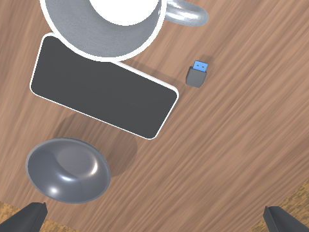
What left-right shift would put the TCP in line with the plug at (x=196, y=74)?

right 4.2 cm

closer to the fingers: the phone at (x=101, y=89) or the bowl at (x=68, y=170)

the phone

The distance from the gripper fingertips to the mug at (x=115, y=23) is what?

20.8 cm

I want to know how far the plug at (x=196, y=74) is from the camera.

29.8 cm

